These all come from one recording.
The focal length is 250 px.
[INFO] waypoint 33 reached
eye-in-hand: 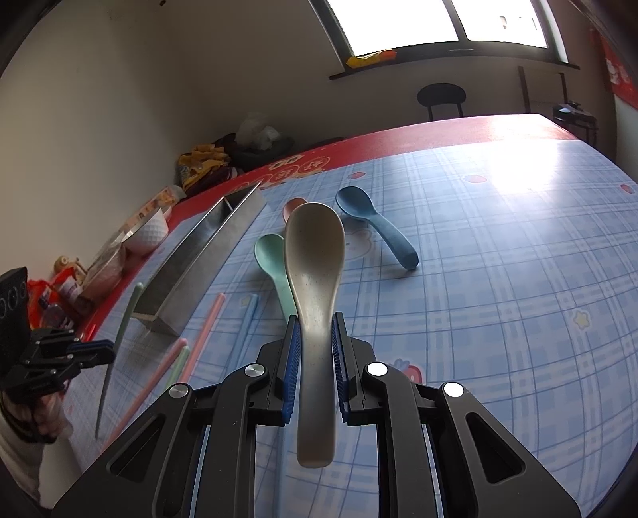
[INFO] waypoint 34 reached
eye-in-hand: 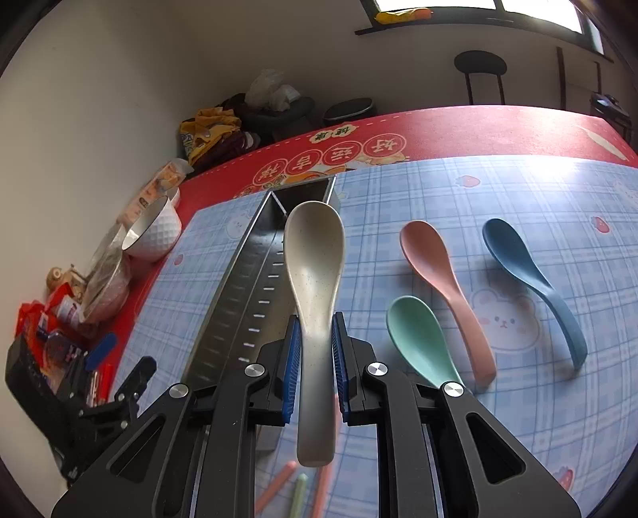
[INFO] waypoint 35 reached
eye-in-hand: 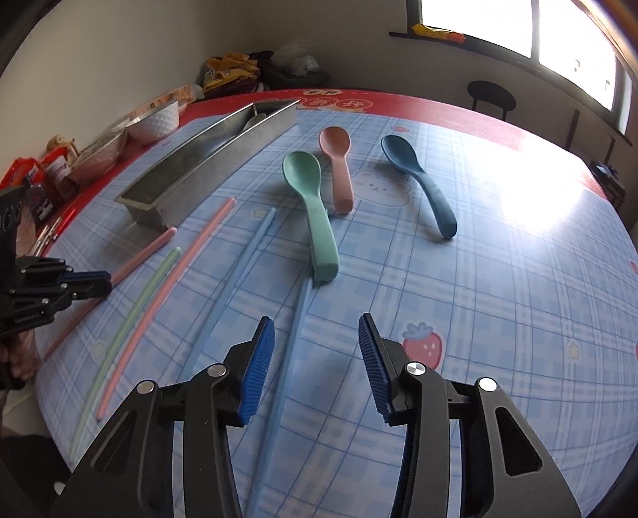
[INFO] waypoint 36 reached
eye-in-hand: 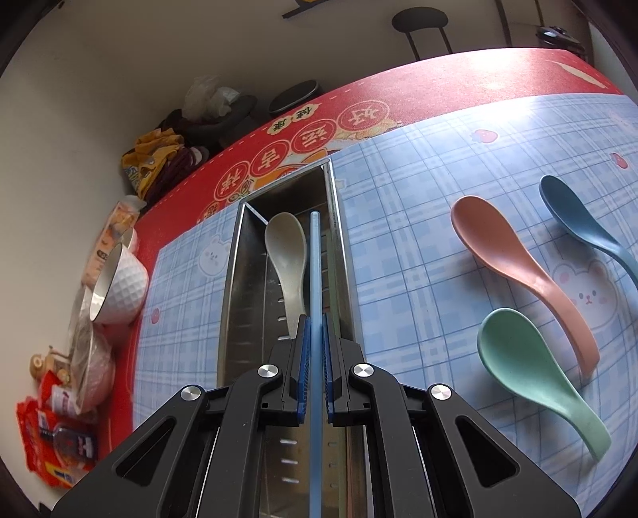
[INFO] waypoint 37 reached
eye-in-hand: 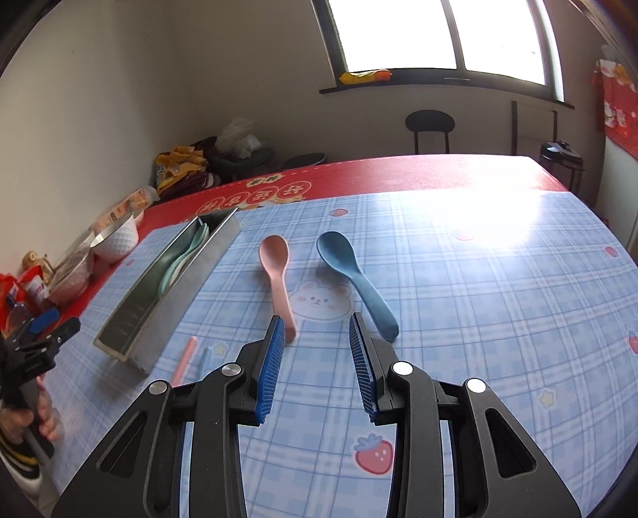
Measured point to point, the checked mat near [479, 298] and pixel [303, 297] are 7 in apart.
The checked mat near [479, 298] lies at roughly 7 in from the camera.
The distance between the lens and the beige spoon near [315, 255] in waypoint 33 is 6 in.
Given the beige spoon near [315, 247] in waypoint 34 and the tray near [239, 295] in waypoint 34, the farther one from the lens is the tray.
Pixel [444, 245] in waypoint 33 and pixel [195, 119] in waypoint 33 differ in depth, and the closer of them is pixel [444, 245] in waypoint 33.
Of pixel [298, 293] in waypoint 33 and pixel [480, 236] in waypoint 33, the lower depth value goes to pixel [298, 293] in waypoint 33.
